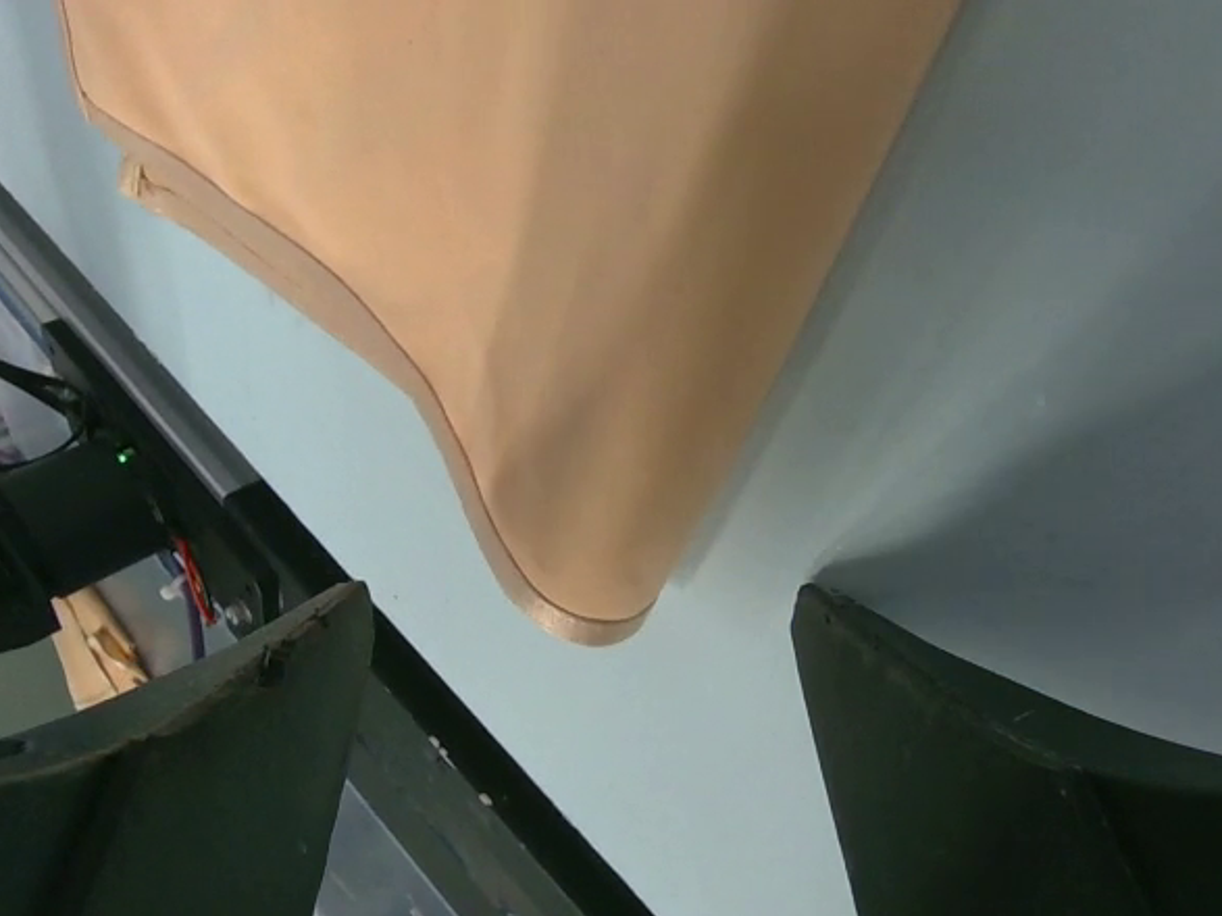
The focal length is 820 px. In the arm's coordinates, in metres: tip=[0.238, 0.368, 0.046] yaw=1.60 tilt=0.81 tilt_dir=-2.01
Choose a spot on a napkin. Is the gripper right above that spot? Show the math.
Napkin: at (538, 250)
Where the gripper would land: (632, 564)
Gap right in the image ≈ -0.029 m
Gap up in the image ≈ 0.054 m
Image right, in the arm's axes = (cos(yaw), sin(yaw)) = (cos(1.60), sin(1.60)) = (-0.029, 1.000)
Image up, in the arm's axes = (-sin(yaw), cos(yaw)) = (-1.000, -0.029)
Move = gap right × image right + gap up × image up = -0.029 × (-0.029, 1.000) + 0.054 × (-1.000, -0.029) = (-0.053, -0.031) m
New position = tip + move = (0.238, 0.368) + (-0.053, -0.031) = (0.185, 0.337) m
Distance to move = √((-0.053)² + (-0.031)²) = 0.061 m
Lined up (within 0.02 m)? 0.061 ≥ 0.02, so no
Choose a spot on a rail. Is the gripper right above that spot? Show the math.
Rail: at (225, 500)
Where the gripper would land: (632, 564)
Gap right in the image ≈ -0.241 m
Gap up in the image ≈ -0.091 m (measured in the arm's xy plane; from this camera angle, the point appears above the landing spot)
Image right, in the arm's axes = (cos(yaw), sin(yaw)) = (cos(1.60), sin(1.60)) = (-0.029, 1.000)
Image up, in the arm's axes = (-sin(yaw), cos(yaw)) = (-1.000, -0.029)
Move = gap right × image right + gap up × image up = -0.241 × (-0.029, 1.000) + (-0.091) × (-1.000, -0.029) = (0.098, -0.238) m
New position = tip + move = (0.238, 0.368) + (0.098, -0.238) = (0.336, 0.130) m
Distance to move = √(0.098² + (-0.238)²) = 0.257 m
Lined up (within 0.02 m)? 0.257 ≥ 0.02, so no
